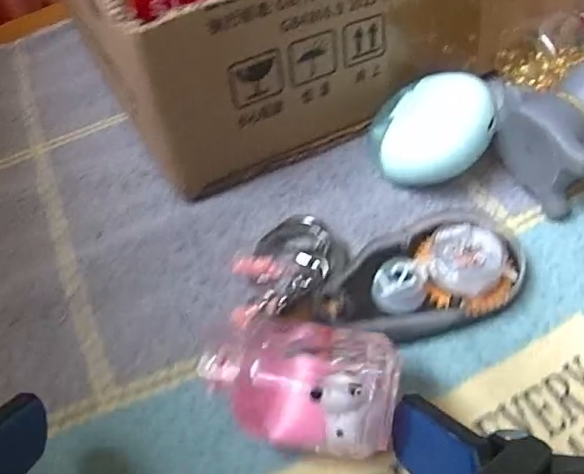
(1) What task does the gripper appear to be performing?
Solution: The gripper appears to be picking up or positioning a small transparent keychain container.
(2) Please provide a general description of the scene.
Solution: Several small items lie on a patterned cloth in front of a cardboard box bearing printed handling symbols. They include a clear container with a pink figure inside, a metal key ring, a dark oval device with its internal parts exposed, and a smooth pale rounded object. Dark gripper fingers are visible at the lower edge of the view.
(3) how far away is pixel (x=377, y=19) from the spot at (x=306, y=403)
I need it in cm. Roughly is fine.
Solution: 15
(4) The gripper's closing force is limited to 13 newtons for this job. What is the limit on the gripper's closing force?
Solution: 13 newtons
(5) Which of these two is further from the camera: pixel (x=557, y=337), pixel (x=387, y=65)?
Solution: pixel (x=387, y=65)
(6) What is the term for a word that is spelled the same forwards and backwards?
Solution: A palindrome
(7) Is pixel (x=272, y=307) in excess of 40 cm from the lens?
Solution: No
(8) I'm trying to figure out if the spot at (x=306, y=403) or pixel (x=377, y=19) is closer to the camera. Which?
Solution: spot at (x=306, y=403)
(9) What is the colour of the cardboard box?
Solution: The cardboard box is brown.
